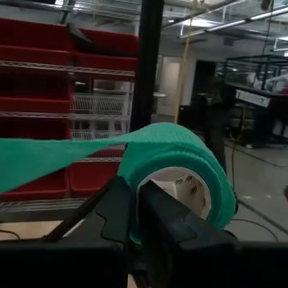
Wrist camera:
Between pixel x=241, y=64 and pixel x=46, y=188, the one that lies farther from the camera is pixel x=241, y=64.
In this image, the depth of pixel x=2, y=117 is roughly 1.71 metres.
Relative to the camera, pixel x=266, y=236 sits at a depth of 2.37 metres.
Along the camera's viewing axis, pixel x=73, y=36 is 1.80 metres out.
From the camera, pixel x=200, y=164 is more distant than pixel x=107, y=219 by 0.04 metres.
